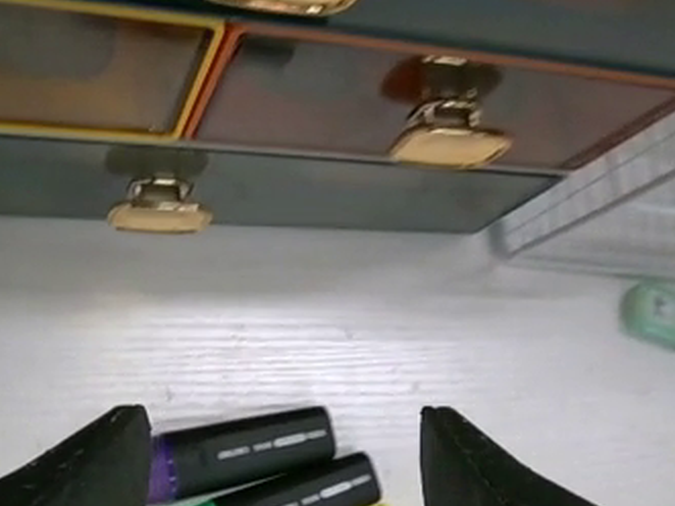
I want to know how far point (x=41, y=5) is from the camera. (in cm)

The camera is 19.5 cm from point (x=41, y=5).

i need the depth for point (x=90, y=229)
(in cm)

Roughly 33.8 cm from the viewpoint.

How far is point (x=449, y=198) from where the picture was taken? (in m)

0.352 m or so.

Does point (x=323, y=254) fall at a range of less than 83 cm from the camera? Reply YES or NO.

YES

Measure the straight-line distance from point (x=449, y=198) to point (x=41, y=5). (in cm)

That's roughly 20.1 cm.

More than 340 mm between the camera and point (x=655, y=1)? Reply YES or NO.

NO

